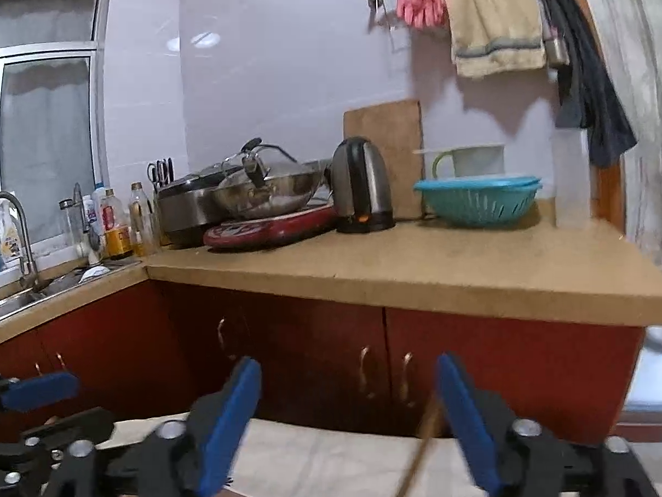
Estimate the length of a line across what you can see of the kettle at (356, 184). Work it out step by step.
Physical size ≈ 13.7 cm
Endpoints: (332, 188), (388, 181)
Size in the image = √((388 - 332)² + (188 - 181)²) = 56 px
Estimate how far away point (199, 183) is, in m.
0.94
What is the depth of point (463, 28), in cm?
66.2
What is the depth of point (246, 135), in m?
1.24
